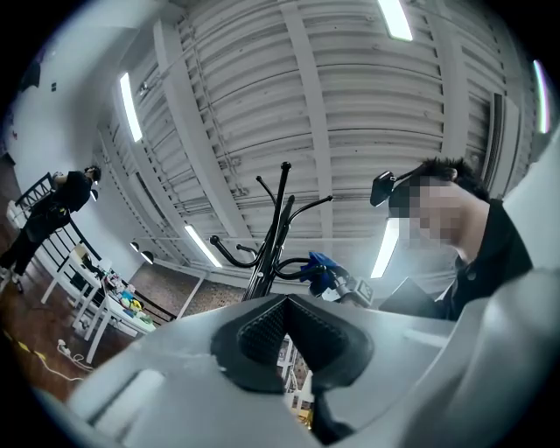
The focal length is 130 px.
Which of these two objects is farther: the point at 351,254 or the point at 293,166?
the point at 351,254

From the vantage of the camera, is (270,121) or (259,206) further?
(259,206)

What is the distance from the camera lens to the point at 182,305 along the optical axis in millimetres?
2946

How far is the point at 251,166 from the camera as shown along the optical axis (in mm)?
1790

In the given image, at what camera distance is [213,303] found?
2.986 meters

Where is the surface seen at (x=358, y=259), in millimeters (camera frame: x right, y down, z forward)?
(1489, 626, 2490)

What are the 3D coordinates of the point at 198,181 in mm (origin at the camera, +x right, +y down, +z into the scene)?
(-1640, -891, 2127)

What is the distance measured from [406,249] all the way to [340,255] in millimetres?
1301

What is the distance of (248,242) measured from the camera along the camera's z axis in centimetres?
264.8

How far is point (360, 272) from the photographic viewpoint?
275.1 cm

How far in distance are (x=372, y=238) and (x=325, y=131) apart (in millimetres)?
1696

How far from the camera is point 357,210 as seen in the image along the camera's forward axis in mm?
1859

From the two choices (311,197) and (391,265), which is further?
(391,265)

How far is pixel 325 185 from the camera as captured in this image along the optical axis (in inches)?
59.20

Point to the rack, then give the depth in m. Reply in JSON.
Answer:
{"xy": [275, 228], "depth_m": 0.312}

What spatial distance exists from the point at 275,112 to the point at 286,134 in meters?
0.302

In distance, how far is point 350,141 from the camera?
1.303 meters

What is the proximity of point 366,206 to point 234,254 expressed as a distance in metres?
3.105
